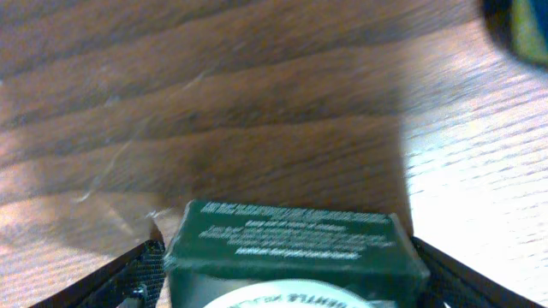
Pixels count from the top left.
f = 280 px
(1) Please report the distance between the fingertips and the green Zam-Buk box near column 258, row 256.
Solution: 3.0 centimetres
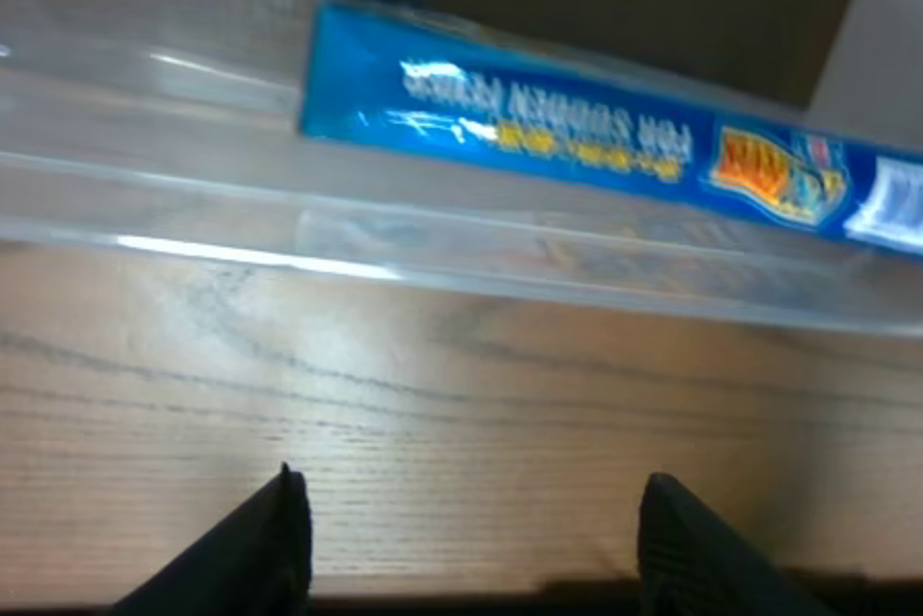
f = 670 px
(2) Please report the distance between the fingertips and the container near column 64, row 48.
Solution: 19.9 centimetres
